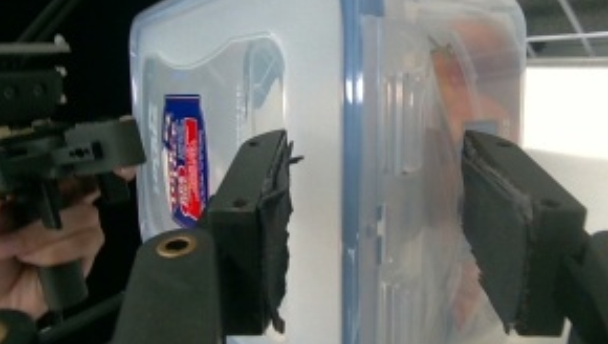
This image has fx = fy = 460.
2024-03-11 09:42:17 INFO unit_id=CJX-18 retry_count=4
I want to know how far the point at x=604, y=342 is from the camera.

The point at x=604, y=342 sits about 2.3 in away.

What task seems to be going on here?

A gripper seems to be lining up to grasp a plastic container.

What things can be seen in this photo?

Plastic container, black gripper jaws, a hand, black mechanical parts

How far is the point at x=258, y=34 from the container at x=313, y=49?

The distance is about 1.8 in.

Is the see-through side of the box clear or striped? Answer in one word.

Clear

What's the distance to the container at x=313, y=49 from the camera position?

Approximately 4.1 in.

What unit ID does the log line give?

CJX-18

